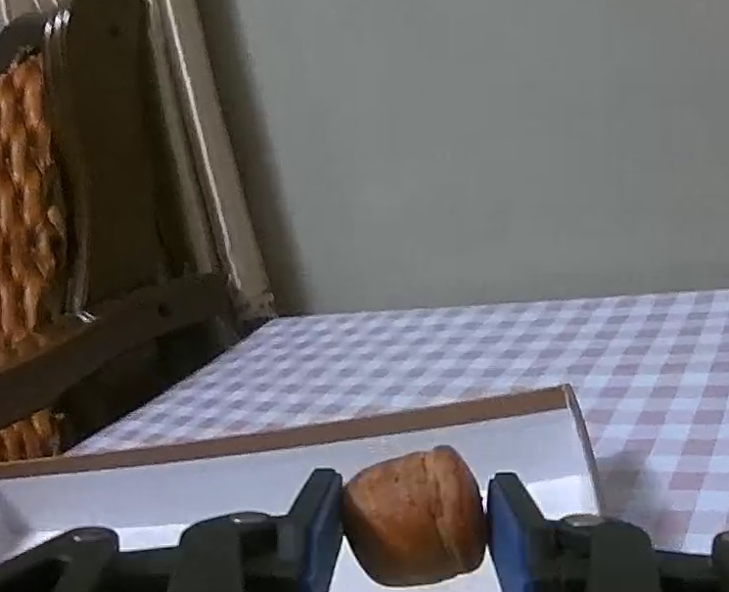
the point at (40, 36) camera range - 70 cm.
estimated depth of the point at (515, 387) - 43 cm.
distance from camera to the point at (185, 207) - 75 cm.
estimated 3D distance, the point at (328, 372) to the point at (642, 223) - 27 cm.
